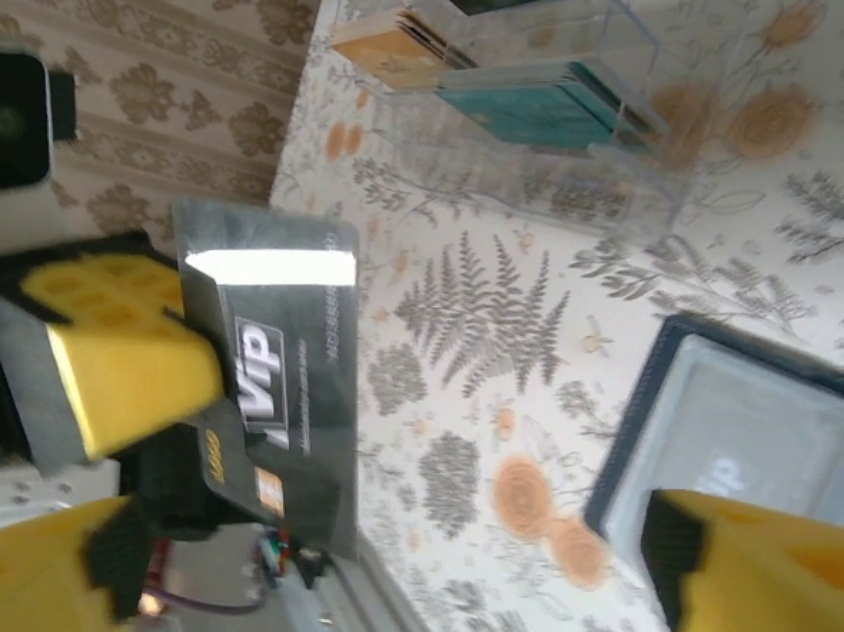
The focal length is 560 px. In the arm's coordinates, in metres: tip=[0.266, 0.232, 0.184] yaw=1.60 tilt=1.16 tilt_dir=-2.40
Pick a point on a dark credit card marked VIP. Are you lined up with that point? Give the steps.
Dark credit card marked VIP: at (279, 365)
Spot straight below the gripper: (812, 501)
Gap right in the image ~ -0.034 m
Gap up in the image ~ 0.033 m
Image right, in the arm's axes = (cos(yaw), sin(yaw)) = (cos(1.60), sin(1.60)) = (-0.029, 1.000)
Image up, in the arm's axes = (-sin(yaw), cos(yaw)) = (-1.000, -0.029)
Move = gap right * image right + gap up * image up = -0.034 * (-0.029, 1.000) + 0.033 * (-1.000, -0.029) = (-0.032, -0.035) m
New position = tip + move = (0.266, 0.232) + (-0.032, -0.035) = (0.234, 0.197) m
Length of the move = sqrt((-0.032)**2 + (-0.035)**2) = 0.047 m
Lined up (within 0.02 m)? 0.047 >= 0.02, so no
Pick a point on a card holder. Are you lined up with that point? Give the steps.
Card holder: at (537, 105)
Spot straight below the gripper: (812, 501)
Gap right in the image ~ -0.042 m
Gap up in the image ~ 0.157 m
Image right, in the arm's axes = (cos(yaw), sin(yaw)) = (cos(1.60), sin(1.60)) = (-0.029, 1.000)
Image up, in the arm's axes = (-sin(yaw), cos(yaw)) = (-1.000, -0.029)
Move = gap right * image right + gap up * image up = -0.042 * (-0.029, 1.000) + 0.157 * (-1.000, -0.029) = (-0.156, -0.047) m
New position = tip + move = (0.266, 0.232) + (-0.156, -0.047) = (0.110, 0.185) m
Length of the move = sqrt((-0.156)**2 + (-0.047)**2) = 0.163 m
Lined up (within 0.02 m)? 0.163 >= 0.02, so no
